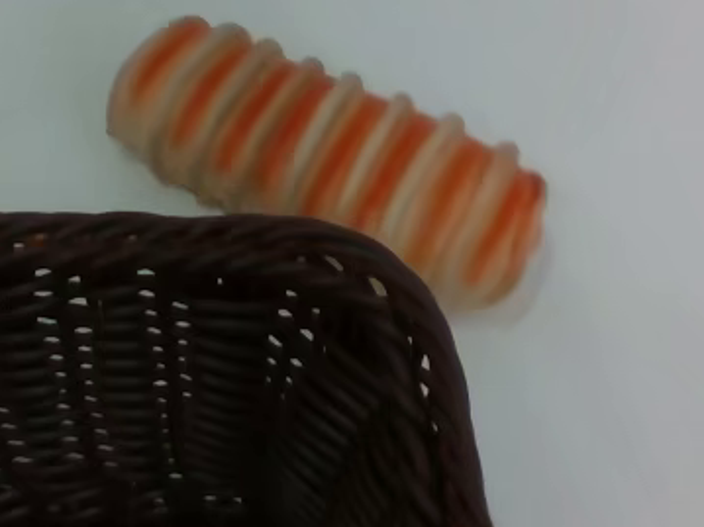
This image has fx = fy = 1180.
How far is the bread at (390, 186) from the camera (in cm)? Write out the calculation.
Physical size ≈ 13.9 cm
Edge pixels: (120, 72), (538, 248)
Size in the image = sqrt((538 - 120)^2 + (248 - 72)^2) = 454 px
Distance = focal length * physical size / size in the image = 1180 * 13.9 / 454 = 36.1 cm
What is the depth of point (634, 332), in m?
0.37
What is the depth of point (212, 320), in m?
0.26
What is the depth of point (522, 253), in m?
0.35
